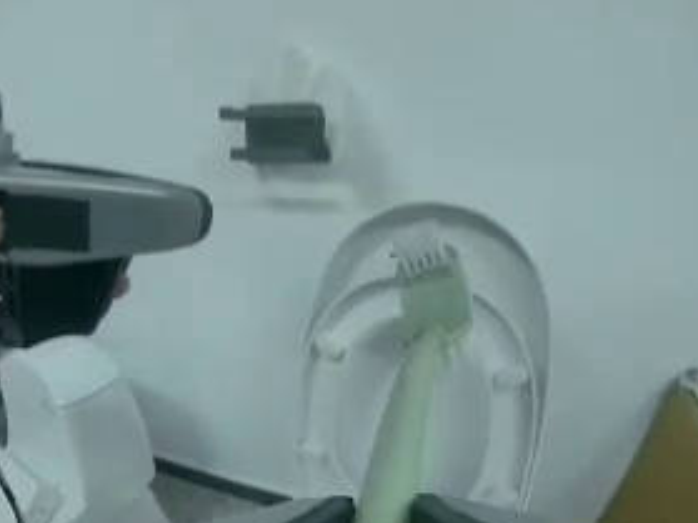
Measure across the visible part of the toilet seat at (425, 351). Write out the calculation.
True span: about 36.0 cm
Endpoints: (305, 344), (547, 360)
Apparent span = sqrt((547 - 305)^2 + (360 - 344)^2) = 243 px
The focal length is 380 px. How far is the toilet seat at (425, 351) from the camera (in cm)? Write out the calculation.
Depth = focal length * true span / apparent span = 380 * 36.0 / 243 = 56.3 cm
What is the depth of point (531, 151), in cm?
62.2
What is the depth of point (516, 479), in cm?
54.3
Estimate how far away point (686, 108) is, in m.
0.527
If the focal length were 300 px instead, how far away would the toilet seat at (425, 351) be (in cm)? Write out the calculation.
Depth = focal length * true span / apparent span = 300 * 36.0 / 243 = 44.4 cm
